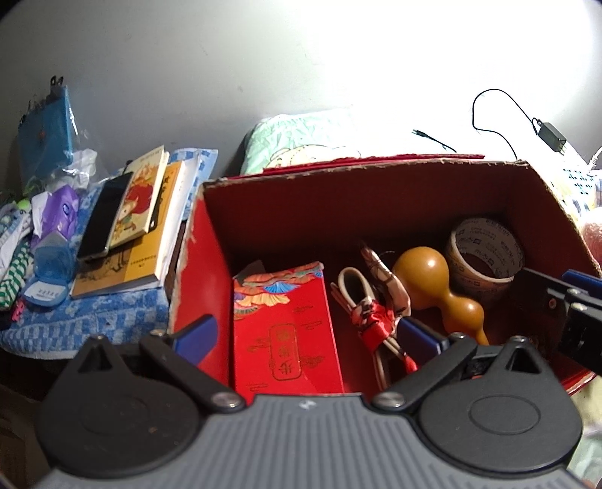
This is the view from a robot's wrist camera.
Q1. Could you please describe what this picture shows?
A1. A gripper faces an open box holding a red packet, a gourd-shaped object, a roll of tape and a bundled cord, with books and a phone on a cloth-covered surface to the left.

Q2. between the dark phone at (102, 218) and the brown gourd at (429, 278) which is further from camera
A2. the dark phone

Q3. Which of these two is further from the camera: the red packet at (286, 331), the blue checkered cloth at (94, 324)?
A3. the blue checkered cloth

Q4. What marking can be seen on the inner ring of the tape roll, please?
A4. Printed dark lettering

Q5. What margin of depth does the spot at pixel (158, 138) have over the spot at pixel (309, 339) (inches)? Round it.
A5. about 13 in

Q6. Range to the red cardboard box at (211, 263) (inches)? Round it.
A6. about 8 in

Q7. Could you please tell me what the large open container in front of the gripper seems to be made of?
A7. It seems to be made of cardboard.

